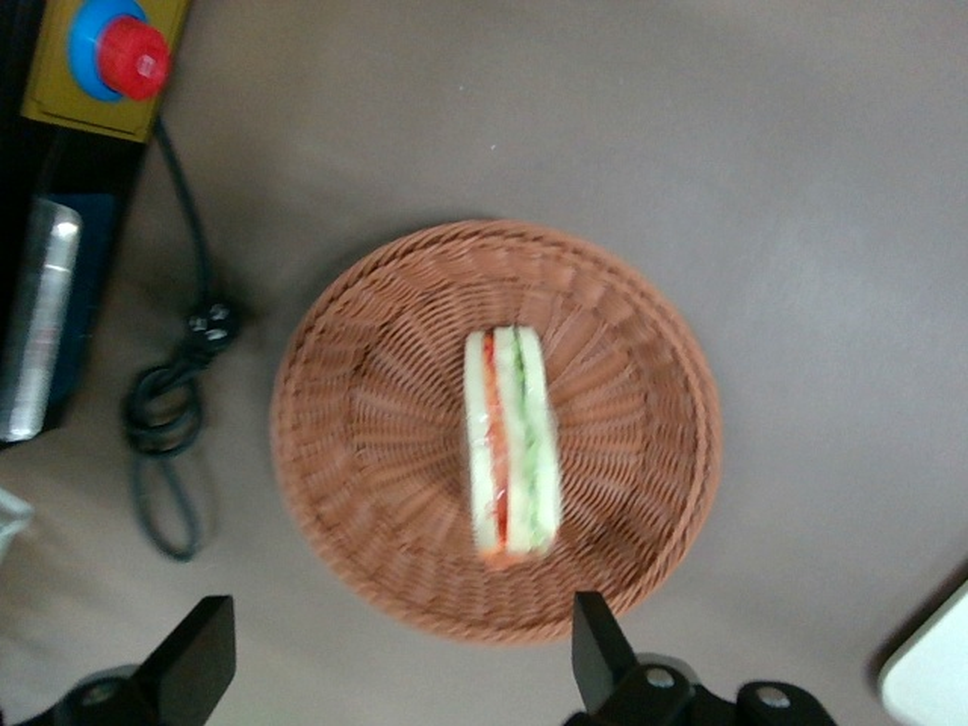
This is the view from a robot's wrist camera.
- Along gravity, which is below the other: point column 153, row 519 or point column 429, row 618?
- It's point column 153, row 519.
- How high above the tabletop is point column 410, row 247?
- Its height is 5.3 cm.
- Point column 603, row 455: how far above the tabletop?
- Its height is 1.5 cm.
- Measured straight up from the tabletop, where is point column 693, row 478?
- It's 5.1 cm up.
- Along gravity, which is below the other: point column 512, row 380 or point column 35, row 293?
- Point column 512, row 380 is lower.
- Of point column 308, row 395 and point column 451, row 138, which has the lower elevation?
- It's point column 451, row 138.
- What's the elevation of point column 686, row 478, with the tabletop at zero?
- Its height is 4.5 cm.
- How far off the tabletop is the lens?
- It's 41.1 cm up.
